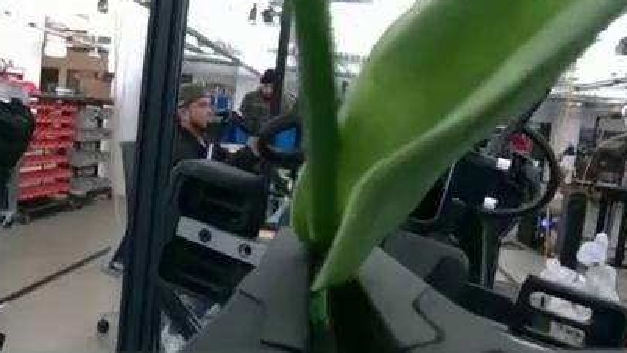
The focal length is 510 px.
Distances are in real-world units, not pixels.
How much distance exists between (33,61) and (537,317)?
5.480 metres

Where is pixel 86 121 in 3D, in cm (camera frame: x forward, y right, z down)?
(494.1, -232.6, -56.6)

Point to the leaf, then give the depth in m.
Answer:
(493,30), 0.081 m

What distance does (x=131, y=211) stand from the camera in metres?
0.556

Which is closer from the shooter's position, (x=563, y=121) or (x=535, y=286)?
(x=535, y=286)

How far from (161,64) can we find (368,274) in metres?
0.513

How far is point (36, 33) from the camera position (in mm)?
4709

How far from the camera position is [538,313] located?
0.204 m

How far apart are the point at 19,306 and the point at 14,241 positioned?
4.556 ft

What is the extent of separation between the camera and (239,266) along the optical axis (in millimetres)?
227

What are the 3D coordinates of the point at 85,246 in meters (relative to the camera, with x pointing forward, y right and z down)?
(4.094, -1.933, 0.588)

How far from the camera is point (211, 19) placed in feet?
15.013

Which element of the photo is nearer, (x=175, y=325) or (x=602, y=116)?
(x=175, y=325)

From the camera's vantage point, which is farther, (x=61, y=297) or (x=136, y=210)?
(x=61, y=297)

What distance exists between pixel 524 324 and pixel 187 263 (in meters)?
0.141

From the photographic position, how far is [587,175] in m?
5.539

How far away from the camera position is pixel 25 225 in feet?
14.531

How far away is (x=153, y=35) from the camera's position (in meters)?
0.539
